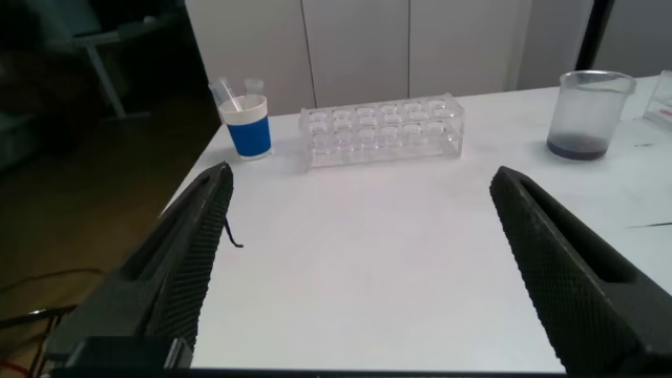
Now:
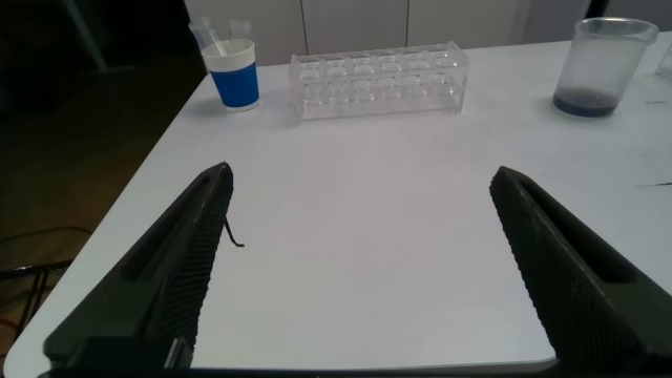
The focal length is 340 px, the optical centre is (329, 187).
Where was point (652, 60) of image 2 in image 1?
[639, 104]
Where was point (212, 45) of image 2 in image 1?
[229, 101]
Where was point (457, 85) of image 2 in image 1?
[455, 133]
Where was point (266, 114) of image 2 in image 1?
[277, 162]
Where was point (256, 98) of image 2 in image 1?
[268, 147]
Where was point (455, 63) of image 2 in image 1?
[452, 114]
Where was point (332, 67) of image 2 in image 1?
[338, 119]
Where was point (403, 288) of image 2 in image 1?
[409, 329]
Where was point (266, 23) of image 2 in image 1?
[276, 73]
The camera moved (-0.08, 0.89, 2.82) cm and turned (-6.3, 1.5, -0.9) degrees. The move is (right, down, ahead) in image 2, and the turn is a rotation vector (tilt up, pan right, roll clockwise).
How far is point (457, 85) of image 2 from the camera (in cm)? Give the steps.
Match in image 1: (455, 133)
Lens distortion: small
With the camera's turn undone = (455, 133) rotated by (6.3, -1.5, 0.9) degrees = (449, 97)
Parallax in y = 97 - 85 = 12 px
Pixels from centre = 97 - 187 = -90 px
Depth = (focal length * move down - pixels from centre * move ahead) / parallax = (340 * 0.89 - (-90) * 2.82) / 12 = (302.6 - (-253.8)) / 12 = 556.4 / 12 = 46.4 cm
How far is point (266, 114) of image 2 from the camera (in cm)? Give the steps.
Match in image 1: (277, 162)
Lens distortion: small
With the camera's turn undone = (277, 162) rotated by (6.3, -1.5, 0.9) degrees = (268, 123)
Parallax in y = 123 - 114 = 9 px, too small to triangulate
Depth by eye: about 52.4 cm
